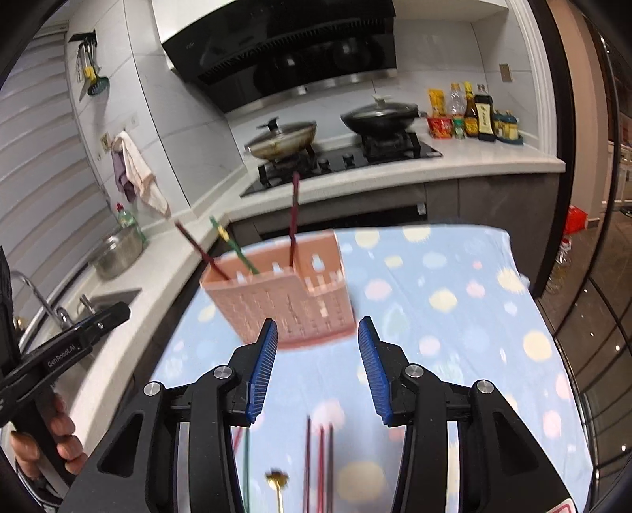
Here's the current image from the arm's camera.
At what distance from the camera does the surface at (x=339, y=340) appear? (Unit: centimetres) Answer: 35.1 centimetres
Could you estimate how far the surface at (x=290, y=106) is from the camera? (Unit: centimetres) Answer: 105.5 centimetres
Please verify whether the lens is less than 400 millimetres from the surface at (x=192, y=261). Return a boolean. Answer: False
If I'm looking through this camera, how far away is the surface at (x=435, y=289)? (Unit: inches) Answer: 14.7 inches
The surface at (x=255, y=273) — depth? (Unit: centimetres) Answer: 34.1 centimetres
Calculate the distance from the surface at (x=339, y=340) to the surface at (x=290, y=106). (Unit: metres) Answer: 1.171 metres
